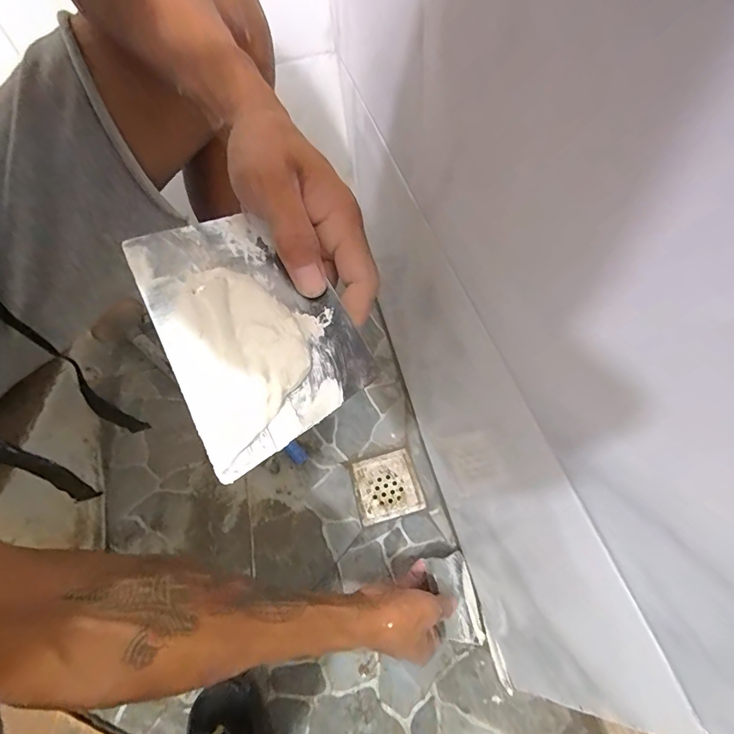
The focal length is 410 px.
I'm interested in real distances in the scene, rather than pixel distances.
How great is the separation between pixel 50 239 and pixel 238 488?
0.401 m

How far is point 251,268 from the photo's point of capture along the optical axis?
225 millimetres

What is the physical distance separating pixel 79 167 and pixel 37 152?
0.028m

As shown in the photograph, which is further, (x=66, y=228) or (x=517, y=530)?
(x=66, y=228)

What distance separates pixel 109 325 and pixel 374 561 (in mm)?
602

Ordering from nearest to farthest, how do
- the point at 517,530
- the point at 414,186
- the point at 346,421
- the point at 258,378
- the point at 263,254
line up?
1. the point at 258,378
2. the point at 263,254
3. the point at 517,530
4. the point at 414,186
5. the point at 346,421

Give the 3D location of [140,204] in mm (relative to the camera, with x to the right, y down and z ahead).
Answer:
(-205, -148, 367)

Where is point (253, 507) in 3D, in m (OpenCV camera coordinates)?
(-0.169, 0.207, 0.599)

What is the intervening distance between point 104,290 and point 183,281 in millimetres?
243

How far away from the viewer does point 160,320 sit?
0.210m

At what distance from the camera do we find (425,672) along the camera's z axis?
471 mm

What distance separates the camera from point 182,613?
27.1cm

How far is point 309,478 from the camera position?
63.2cm

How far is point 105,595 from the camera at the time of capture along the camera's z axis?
0.248m

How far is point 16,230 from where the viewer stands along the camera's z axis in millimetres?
330

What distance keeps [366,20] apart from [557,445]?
39.7 cm

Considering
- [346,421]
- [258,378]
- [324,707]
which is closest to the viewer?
[258,378]

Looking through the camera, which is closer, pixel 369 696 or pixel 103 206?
pixel 103 206

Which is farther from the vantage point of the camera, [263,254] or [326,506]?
[326,506]

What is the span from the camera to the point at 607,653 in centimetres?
20.1

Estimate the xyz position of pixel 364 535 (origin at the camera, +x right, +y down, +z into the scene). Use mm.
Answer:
(-3, 241, 578)

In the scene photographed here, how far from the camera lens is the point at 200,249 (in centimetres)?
22.5

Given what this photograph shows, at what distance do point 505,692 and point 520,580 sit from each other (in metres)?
0.244
